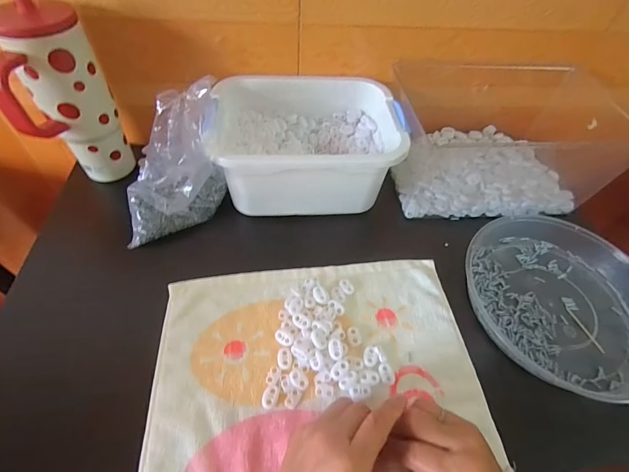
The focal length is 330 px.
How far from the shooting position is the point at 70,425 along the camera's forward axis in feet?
1.217

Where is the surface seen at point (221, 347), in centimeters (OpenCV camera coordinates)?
(-10.1, 12.1, 36.1)

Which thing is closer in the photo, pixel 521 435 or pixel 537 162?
pixel 537 162

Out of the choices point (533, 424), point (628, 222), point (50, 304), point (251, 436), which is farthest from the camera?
point (533, 424)

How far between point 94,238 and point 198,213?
17.2 centimetres

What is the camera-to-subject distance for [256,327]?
1.237 feet

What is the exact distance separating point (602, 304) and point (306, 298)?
385 millimetres

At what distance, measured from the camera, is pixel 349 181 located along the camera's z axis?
43.4 centimetres

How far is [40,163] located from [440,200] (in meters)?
0.677

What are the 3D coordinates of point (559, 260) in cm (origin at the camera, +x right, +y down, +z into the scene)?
(34.3, 3.4, 46.6)

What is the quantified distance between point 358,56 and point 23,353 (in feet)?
1.790

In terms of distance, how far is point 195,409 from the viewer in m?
0.322

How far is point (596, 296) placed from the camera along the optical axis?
0.435 m

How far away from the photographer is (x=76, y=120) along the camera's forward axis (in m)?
0.423

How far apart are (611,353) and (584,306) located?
2.29 inches

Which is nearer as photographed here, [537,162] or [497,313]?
[497,313]

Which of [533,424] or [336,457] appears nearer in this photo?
[336,457]

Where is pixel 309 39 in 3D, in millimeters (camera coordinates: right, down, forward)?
(-7, -273, 462)

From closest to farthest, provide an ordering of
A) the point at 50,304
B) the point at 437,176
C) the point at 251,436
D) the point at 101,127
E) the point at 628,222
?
the point at 251,436 < the point at 50,304 < the point at 101,127 < the point at 437,176 < the point at 628,222

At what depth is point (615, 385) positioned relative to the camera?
0.365 m

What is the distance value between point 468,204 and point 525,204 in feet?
0.287

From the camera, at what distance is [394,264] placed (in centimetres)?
44.4

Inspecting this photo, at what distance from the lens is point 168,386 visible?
1.090ft
